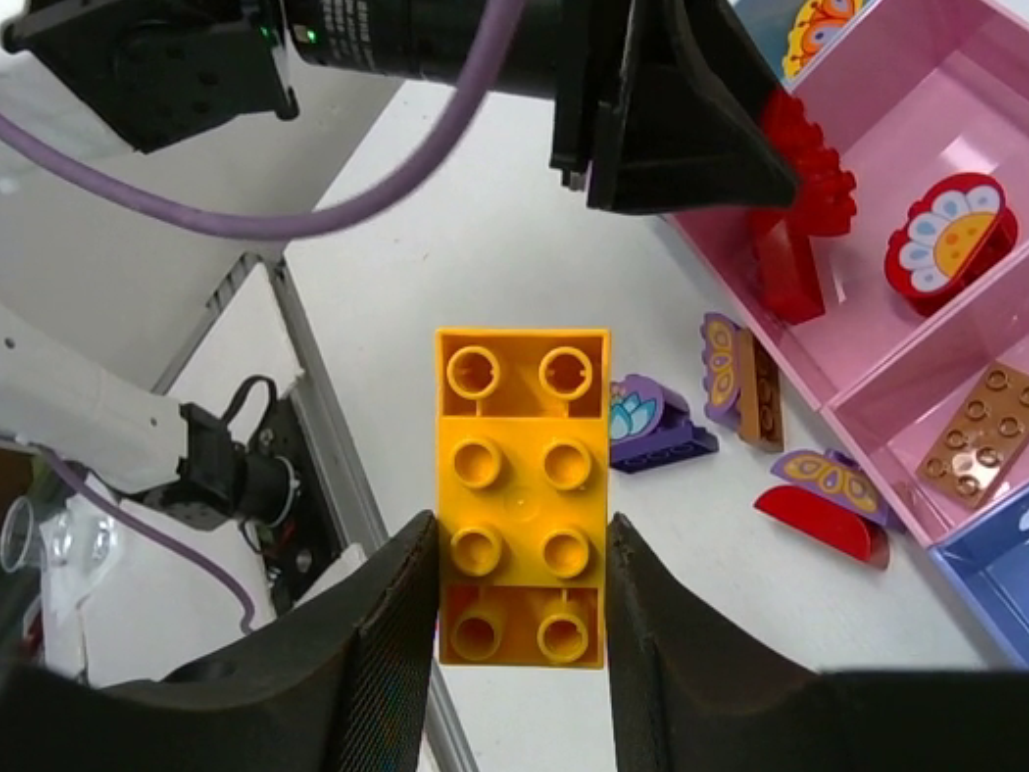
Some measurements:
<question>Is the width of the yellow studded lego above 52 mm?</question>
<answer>no</answer>
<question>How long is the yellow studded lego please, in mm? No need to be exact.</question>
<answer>60 mm</answer>
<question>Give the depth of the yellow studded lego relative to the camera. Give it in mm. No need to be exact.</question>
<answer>136 mm</answer>
